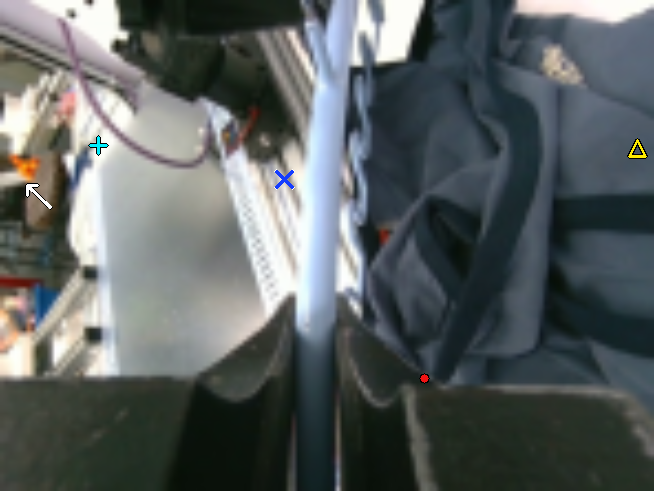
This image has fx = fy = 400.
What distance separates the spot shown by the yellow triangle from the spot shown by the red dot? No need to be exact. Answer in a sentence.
A straight line from the spot shown by the yellow triangle to the spot shown by the red dot would be 6 inches long.
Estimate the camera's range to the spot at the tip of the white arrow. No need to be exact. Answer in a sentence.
The scene depth at the spot at the tip of the white arrow is 116 inches.
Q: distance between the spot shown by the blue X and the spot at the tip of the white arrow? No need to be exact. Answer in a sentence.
Measured in 3D, the distance from the spot shown by the blue X to the spot at the tip of the white arrow is 132 inches.
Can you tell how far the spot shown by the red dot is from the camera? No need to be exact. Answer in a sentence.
The z-distance from the camera to the spot shown by the red dot is 3 inches.
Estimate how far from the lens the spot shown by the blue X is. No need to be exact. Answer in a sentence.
Seen from the camera, the spot shown by the blue X lies at a depth of 17 inches.
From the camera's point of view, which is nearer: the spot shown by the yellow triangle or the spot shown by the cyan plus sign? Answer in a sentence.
Of the spot shown by the yellow triangle and the spot shown by the cyan plus sign, the lower depth value goes to the spot shown by the yellow triangle.
